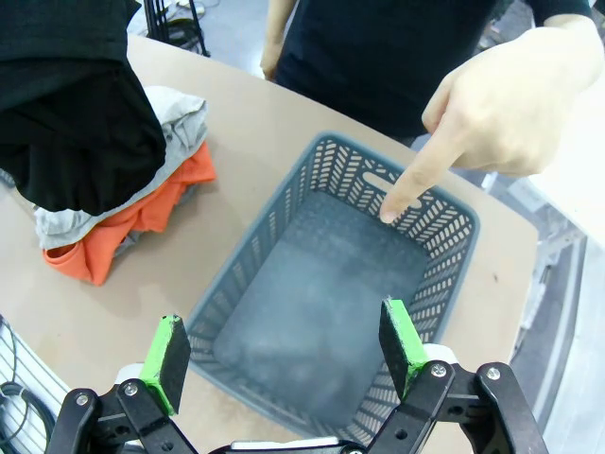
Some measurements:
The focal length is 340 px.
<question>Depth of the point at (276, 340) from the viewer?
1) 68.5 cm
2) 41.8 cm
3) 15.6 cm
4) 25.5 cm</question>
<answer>2</answer>
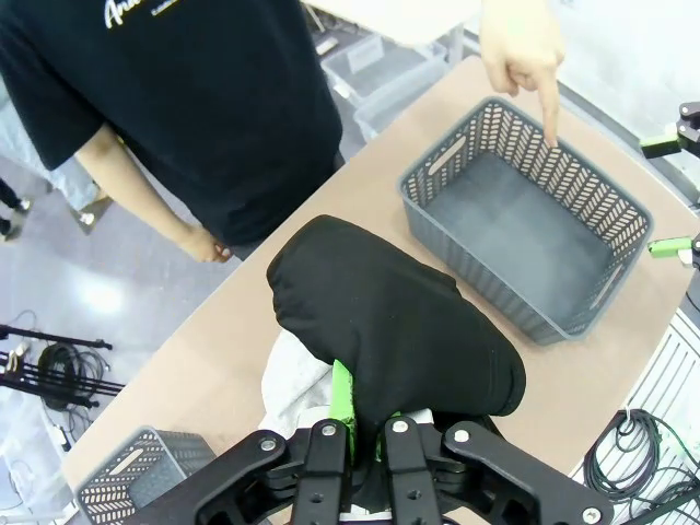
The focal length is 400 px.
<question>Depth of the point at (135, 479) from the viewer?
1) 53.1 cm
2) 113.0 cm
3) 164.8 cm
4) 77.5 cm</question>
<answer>1</answer>
